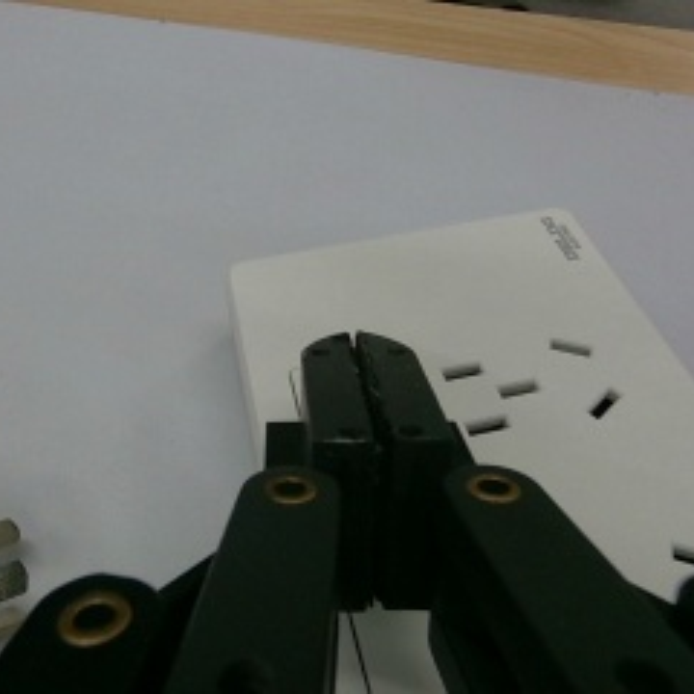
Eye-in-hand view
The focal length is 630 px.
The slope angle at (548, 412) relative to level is 1 degree.
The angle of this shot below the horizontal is 52 degrees.
